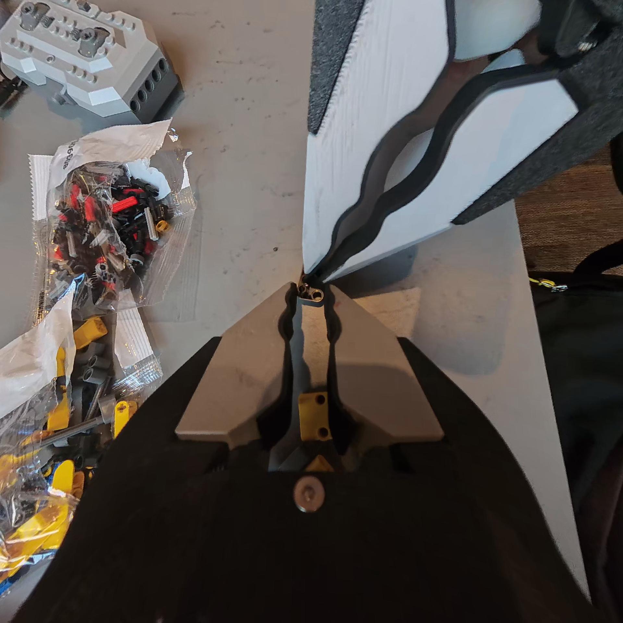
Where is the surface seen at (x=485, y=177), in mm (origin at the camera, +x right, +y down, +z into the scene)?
(57, -44, 86)

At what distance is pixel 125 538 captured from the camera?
44 millimetres

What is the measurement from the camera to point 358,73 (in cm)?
7.1

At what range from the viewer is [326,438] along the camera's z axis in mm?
135

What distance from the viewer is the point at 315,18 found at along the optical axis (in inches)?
2.55

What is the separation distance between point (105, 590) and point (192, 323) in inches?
5.23

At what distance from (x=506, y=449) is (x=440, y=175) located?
82mm

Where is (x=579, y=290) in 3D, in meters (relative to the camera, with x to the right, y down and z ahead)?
(0.230, -0.018, 0.225)

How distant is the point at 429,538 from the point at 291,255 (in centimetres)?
14.2

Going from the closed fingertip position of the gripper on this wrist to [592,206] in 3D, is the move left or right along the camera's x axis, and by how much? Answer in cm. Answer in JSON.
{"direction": "right", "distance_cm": 88.9}

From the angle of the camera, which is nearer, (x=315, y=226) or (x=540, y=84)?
(x=540, y=84)

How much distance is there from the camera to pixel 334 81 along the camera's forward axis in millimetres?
73

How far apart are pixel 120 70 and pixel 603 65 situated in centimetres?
21.9

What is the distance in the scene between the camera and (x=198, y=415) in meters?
0.068

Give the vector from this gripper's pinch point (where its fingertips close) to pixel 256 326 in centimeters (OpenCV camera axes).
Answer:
(-2.1, 2.1, -5.2)

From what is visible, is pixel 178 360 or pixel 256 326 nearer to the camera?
pixel 256 326

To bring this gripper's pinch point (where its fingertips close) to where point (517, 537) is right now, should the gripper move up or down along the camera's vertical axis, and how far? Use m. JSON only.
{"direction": "down", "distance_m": 0.056}

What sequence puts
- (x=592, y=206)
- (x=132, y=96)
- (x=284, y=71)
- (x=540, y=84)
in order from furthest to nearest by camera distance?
(x=592, y=206)
(x=284, y=71)
(x=132, y=96)
(x=540, y=84)

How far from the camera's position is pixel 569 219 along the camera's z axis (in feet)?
2.716

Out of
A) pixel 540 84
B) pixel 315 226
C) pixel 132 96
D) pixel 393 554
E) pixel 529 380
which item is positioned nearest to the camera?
pixel 393 554

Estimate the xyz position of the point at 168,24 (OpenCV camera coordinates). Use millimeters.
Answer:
(-108, -217, 198)

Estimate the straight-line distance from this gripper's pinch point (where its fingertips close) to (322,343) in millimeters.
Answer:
34

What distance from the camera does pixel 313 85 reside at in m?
0.074

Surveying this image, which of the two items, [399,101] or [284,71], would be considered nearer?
[399,101]

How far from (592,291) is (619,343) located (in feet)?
0.150

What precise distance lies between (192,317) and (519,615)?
0.543 feet

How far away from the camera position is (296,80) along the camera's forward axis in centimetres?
18.2
